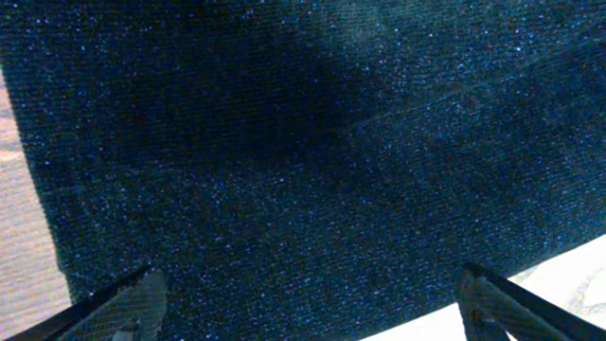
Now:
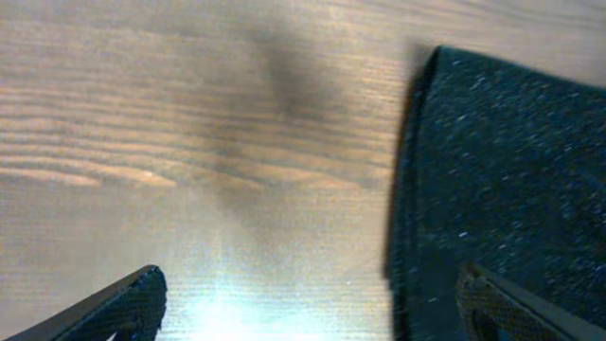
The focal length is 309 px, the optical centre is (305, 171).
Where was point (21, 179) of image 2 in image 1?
out of view
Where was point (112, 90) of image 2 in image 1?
out of view
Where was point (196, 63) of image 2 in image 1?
out of view
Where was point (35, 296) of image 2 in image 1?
out of view
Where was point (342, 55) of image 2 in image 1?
out of view
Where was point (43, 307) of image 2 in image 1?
out of view
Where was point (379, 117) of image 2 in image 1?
out of view
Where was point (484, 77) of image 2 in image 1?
out of view
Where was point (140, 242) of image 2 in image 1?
out of view
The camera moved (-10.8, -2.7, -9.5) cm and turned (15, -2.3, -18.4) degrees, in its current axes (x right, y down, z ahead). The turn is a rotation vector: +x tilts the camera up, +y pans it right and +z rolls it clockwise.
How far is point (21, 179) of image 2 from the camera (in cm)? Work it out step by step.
Same point in image 1: out of view, so can't triangulate
Depth by eye ≈ 24.3 cm
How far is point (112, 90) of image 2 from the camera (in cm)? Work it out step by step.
Same point in image 1: out of view, so can't triangulate
Depth by eye ≈ 26.7 cm
